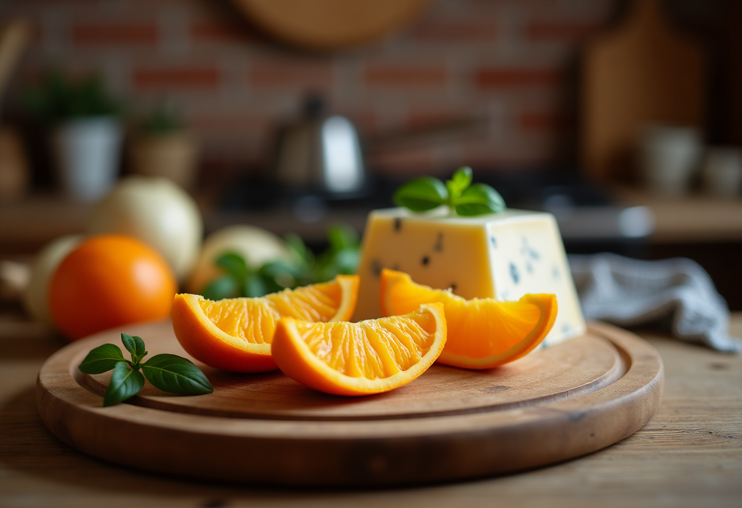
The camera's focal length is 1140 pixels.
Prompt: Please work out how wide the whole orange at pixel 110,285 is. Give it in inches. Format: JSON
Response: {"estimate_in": 2.7}

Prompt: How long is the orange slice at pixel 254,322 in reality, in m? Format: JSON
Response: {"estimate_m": 0.087}

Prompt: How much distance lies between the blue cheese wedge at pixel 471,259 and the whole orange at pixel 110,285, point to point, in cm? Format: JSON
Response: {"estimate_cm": 20.0}

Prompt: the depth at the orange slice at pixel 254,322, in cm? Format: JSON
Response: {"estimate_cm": 54.8}

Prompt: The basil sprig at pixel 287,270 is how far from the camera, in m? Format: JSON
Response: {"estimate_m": 0.653}

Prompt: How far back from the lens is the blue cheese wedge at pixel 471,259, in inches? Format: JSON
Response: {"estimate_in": 23.2}

